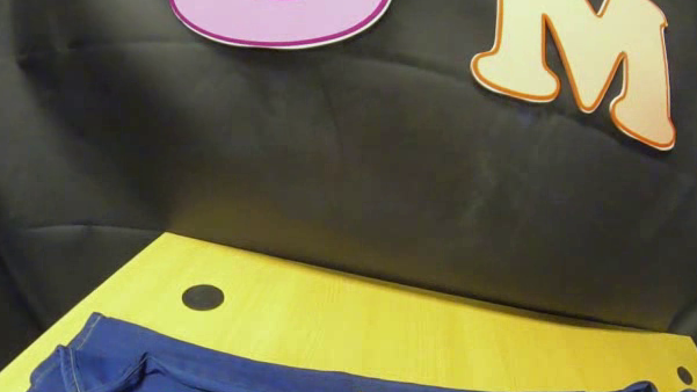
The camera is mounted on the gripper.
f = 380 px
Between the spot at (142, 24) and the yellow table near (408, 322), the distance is 57.4 centimetres.
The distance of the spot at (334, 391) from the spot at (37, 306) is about 65.7 centimetres.
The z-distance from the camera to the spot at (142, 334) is 33.5 centimetres.
